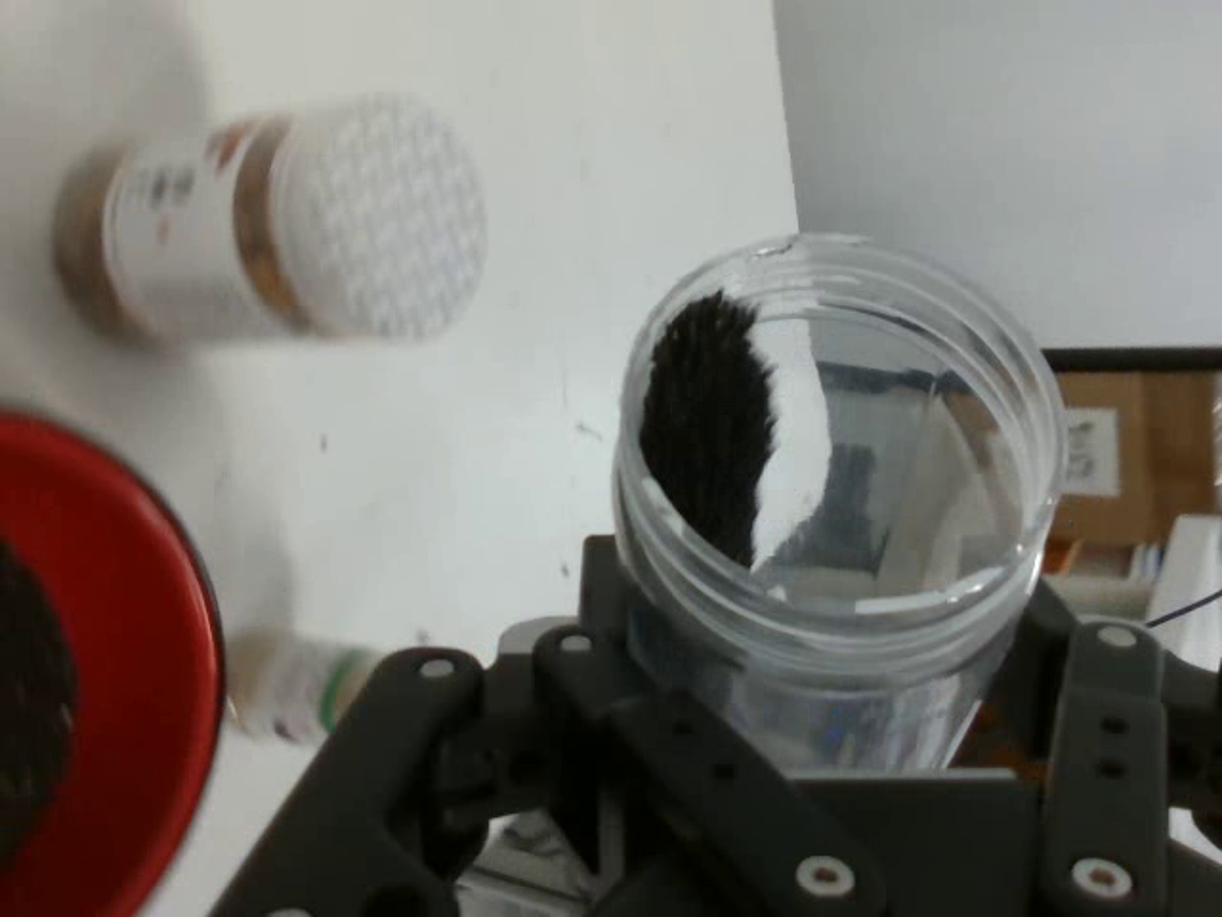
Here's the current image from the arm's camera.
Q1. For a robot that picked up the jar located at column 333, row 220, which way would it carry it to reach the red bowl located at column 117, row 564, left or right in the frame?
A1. left

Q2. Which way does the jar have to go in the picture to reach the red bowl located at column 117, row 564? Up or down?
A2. down

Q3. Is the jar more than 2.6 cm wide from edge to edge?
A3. yes

